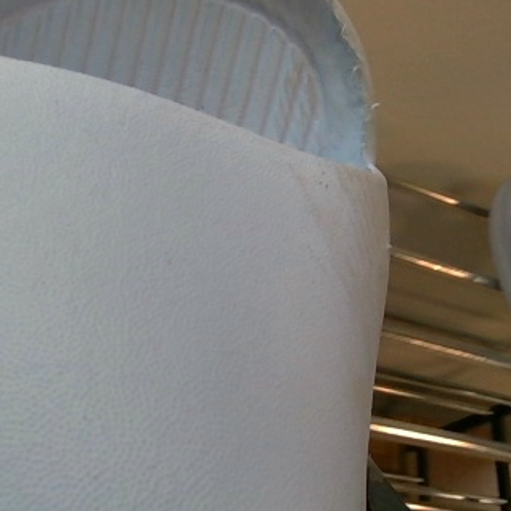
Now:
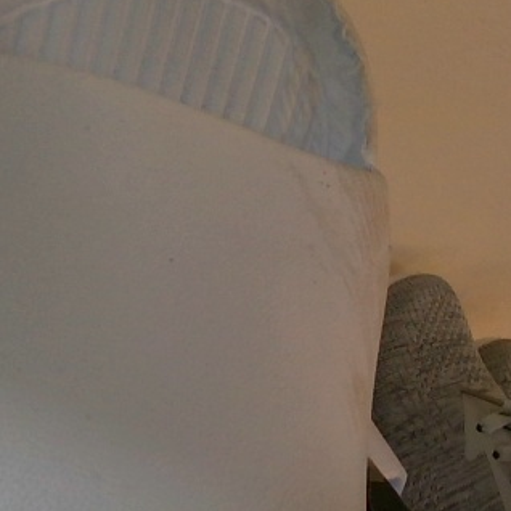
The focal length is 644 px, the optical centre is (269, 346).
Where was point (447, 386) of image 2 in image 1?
out of view
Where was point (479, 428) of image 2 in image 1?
out of view
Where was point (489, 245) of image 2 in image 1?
out of view
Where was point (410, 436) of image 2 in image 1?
out of view
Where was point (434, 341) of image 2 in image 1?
out of view
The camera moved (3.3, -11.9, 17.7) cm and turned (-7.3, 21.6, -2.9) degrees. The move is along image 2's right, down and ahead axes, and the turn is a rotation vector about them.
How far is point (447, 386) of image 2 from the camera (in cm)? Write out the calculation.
Same point in image 1: out of view, so can't triangulate
Depth by eye ≈ 30.8 cm
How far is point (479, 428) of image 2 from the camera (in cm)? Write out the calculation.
Same point in image 1: out of view, so can't triangulate
Depth by eye ≈ 29.5 cm
